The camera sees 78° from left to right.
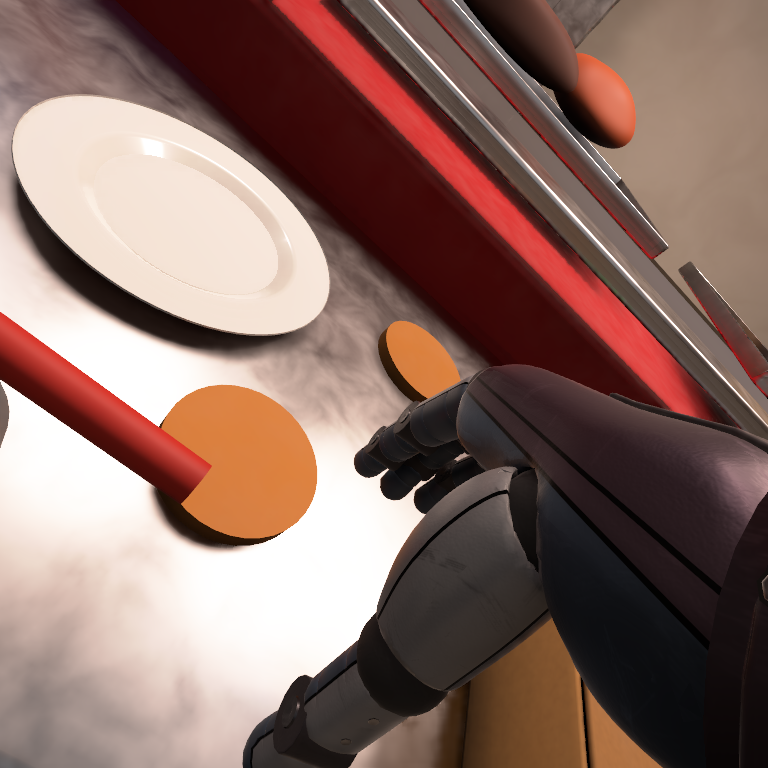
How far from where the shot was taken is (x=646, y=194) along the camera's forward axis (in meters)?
2.77

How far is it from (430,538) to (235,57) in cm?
71.4

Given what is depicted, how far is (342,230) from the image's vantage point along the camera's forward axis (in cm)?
59.0

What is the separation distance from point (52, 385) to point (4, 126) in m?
0.32

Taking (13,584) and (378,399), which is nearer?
(13,584)

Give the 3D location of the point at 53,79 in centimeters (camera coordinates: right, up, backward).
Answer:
(-28.2, 26.0, -40.3)

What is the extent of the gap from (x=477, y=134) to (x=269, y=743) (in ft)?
1.92

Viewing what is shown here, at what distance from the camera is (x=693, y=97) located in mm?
2471

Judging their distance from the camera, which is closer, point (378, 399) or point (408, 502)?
point (408, 502)

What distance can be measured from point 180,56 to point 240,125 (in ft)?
0.52

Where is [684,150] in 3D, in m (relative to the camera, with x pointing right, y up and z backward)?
(1.658, 1.289, -2.606)

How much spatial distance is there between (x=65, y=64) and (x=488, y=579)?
1.840 ft

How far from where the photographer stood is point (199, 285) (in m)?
0.37

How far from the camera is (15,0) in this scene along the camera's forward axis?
0.43 m

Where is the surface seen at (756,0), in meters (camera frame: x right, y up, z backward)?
(1.749, 1.801, -2.217)

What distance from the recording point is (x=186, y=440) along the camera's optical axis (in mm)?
283

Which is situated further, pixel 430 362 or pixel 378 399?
pixel 430 362

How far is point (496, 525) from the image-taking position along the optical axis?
73 mm

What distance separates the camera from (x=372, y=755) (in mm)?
265

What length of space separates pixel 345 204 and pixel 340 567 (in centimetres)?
52.1

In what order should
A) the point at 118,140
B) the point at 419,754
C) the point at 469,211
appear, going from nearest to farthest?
the point at 419,754 → the point at 118,140 → the point at 469,211

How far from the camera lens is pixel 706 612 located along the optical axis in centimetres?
4.6

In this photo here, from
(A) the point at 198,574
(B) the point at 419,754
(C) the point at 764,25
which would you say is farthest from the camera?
(C) the point at 764,25
